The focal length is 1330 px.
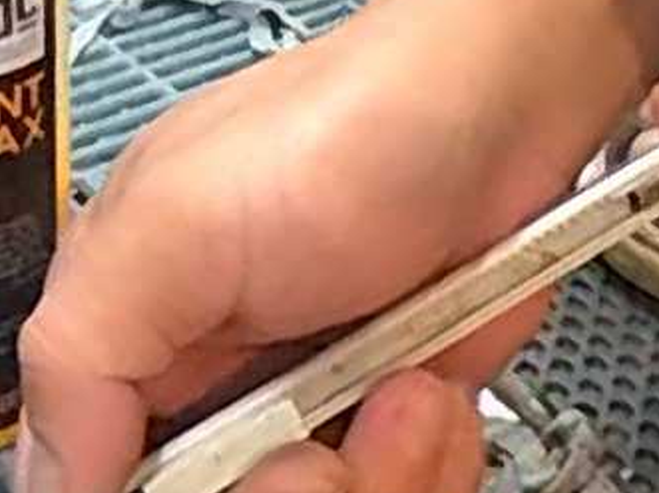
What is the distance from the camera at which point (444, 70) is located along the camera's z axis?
0.227 meters

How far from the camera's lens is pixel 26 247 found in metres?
0.336

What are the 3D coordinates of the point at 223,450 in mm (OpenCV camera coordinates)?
(-18, 35, 234)

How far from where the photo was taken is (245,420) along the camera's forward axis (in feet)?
0.769

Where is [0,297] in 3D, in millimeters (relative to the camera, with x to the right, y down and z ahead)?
(-84, 13, 340)

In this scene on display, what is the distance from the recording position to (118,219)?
0.214 m

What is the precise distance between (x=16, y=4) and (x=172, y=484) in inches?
4.80

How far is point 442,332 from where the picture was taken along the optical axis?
0.245 m

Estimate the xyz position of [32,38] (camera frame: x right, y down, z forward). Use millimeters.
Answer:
(-69, -48, 304)

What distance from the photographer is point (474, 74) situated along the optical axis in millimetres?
230

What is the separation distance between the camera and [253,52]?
0.565 metres

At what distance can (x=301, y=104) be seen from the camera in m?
0.218

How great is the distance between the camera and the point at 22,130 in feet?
1.034
